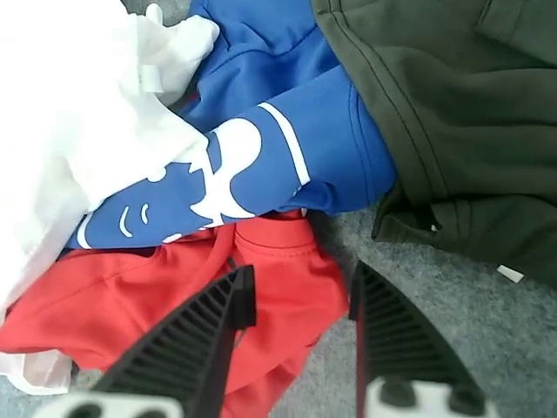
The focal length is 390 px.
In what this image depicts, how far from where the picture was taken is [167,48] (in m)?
0.230

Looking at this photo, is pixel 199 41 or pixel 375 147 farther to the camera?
pixel 199 41

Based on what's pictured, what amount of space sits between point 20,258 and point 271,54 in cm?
17.6

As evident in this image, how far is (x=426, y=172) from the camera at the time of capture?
0.188 m

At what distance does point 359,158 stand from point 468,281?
0.106 metres

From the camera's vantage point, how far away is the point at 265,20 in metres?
0.251

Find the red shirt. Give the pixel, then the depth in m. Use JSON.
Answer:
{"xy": [174, 296], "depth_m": 0.216}

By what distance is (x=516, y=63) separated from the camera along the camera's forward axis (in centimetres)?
23.1

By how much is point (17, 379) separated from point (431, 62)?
0.975ft

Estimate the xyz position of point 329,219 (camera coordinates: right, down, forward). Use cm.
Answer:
(3.3, 0.6, 24.5)

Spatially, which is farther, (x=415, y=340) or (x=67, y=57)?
(x=67, y=57)

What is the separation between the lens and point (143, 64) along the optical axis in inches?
8.59

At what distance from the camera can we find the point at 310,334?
219 mm

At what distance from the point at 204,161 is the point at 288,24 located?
11.1 centimetres

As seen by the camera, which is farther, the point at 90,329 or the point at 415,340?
the point at 90,329

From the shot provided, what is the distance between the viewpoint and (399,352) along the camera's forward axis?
0.089 metres

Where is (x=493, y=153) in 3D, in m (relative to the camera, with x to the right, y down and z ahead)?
(0.107, -0.028, 0.195)

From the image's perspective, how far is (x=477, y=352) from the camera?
8.89 inches
